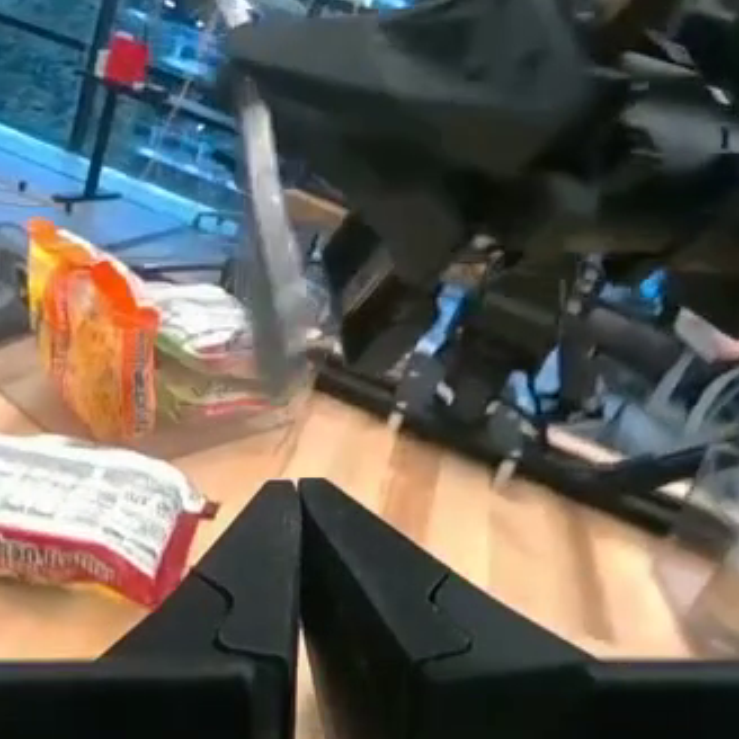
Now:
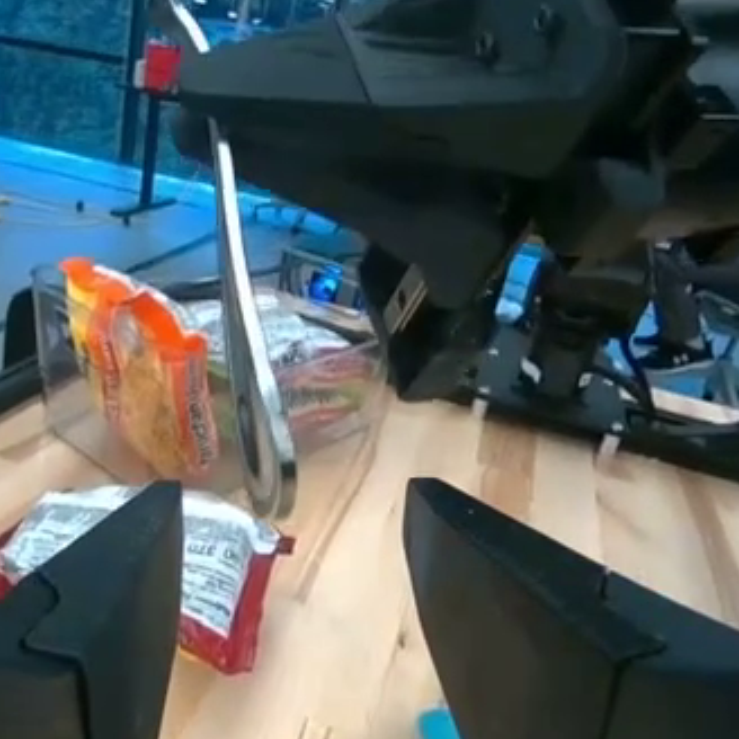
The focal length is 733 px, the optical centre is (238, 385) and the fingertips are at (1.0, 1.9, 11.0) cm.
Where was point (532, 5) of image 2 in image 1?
[513, 40]
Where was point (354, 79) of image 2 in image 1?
[373, 68]
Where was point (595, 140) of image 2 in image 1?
[550, 156]
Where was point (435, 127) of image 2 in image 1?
[432, 118]
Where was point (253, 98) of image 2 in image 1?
[288, 68]
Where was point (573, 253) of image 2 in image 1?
[519, 248]
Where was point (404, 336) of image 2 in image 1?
[358, 314]
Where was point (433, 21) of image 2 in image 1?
[433, 38]
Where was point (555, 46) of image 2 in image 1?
[534, 67]
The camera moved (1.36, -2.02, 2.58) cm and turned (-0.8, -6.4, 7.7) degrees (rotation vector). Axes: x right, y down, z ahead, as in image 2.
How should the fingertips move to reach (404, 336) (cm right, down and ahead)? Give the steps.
In image 1: (358, 314)
Lens distortion: small
Corrected for the turn = (358, 314) rotated by (0.8, 6.4, -7.7) degrees = (432, 280)
Parallax in y = 280 − 336 = -56 px
Pixels from centre = 280 − 385 = -105 px
Depth = (focal length × move down − pixels from centre × move ahead) / parallax = (733 × (-2.02) − (-105) × 2.58) / (-56) = (-1480.66 − (-270.9)) / (-56) = -1209.76 / (-56) = 21.6 cm
Right of the camera = (x − centre x) × depth / focal length = (404 − 238) × 21.6 / 733 = 4.9 cm
Down from the camera = (y − centre y) × depth / focal length = (336 − 385) × 21.6 / 733 = -1.4 cm
Offset = (right, down, depth) − fingertips = (4.9, -1.4, 21.6) − (1.0, 1.9, 11.0) = (3.9, -3.3, 10.6) cm
Between the fingers? no
